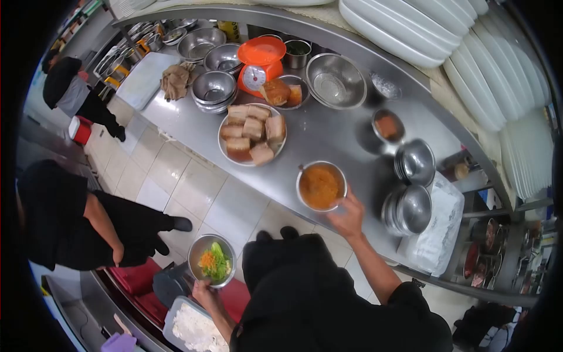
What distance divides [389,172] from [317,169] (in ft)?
1.128

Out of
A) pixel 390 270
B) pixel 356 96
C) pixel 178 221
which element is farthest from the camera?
pixel 178 221

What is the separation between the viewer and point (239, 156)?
0.511m

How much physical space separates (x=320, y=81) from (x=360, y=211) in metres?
0.487

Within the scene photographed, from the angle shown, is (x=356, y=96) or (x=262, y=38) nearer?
(x=262, y=38)

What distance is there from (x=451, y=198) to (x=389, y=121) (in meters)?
0.450

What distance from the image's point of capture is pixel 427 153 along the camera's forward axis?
0.498m

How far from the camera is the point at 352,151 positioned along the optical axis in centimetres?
61.3

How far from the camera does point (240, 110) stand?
1.664 feet

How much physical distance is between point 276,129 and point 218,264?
0.431 metres

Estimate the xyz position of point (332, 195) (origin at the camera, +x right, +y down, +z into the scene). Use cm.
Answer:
(10.9, 5.4, 46.4)

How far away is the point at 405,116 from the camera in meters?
0.652

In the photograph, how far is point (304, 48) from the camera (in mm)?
643

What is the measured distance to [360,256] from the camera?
36.6 cm

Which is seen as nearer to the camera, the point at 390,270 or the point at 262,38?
the point at 390,270

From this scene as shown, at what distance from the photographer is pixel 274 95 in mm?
532

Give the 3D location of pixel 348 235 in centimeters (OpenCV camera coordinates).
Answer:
(13.3, 14.0, 38.6)

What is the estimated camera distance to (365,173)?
0.599 meters

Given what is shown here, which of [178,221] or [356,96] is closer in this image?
[356,96]

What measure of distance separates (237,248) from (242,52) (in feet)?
4.171

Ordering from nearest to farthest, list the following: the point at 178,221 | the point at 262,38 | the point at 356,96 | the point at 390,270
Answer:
the point at 390,270 → the point at 262,38 → the point at 356,96 → the point at 178,221

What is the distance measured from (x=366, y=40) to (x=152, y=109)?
2.839 ft

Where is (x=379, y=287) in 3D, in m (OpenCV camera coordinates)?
(0.205, 0.264, 0.323)
